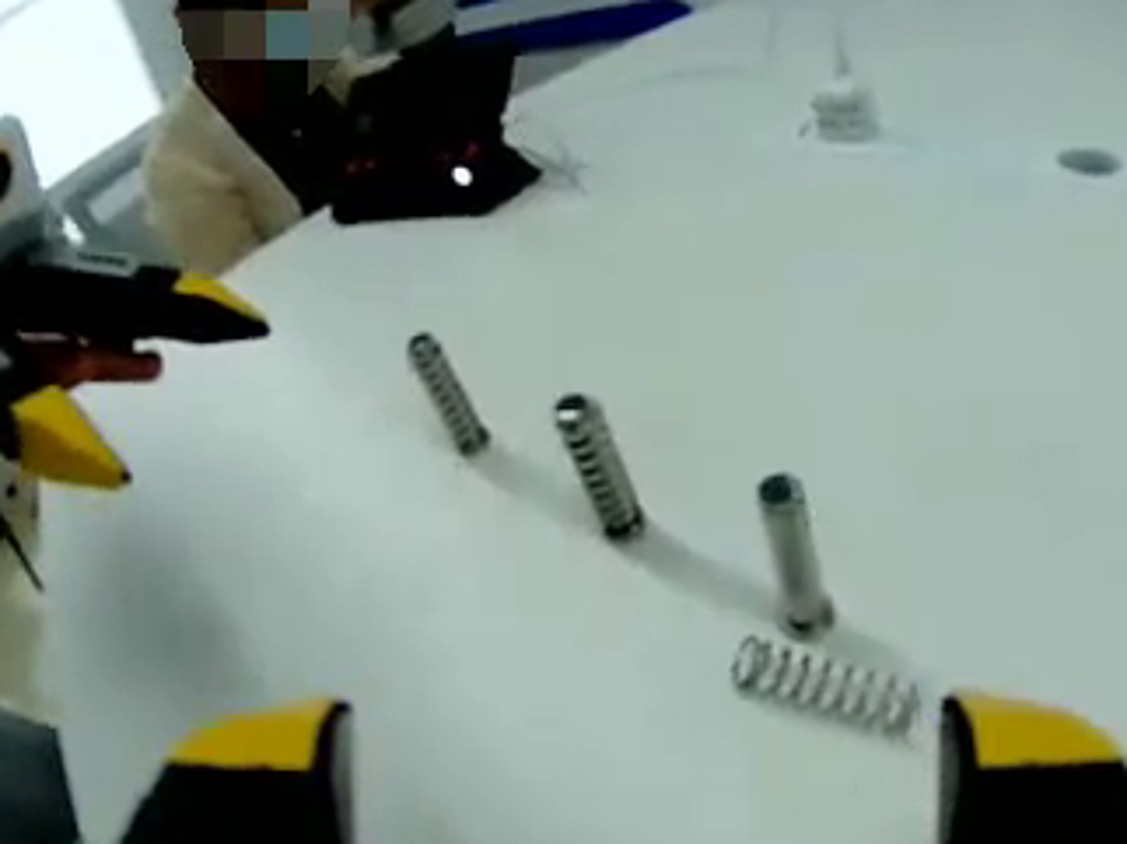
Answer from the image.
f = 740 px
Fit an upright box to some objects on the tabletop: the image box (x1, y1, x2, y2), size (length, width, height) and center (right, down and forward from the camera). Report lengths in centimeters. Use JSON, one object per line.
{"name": "metal cylinder", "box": [756, 473, 833, 637], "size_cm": [1.3, 0.9, 5.7], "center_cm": [6.1, 3.9, 18.7]}

